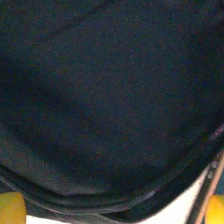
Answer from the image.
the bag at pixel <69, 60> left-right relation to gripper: left
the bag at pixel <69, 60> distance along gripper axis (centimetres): 14
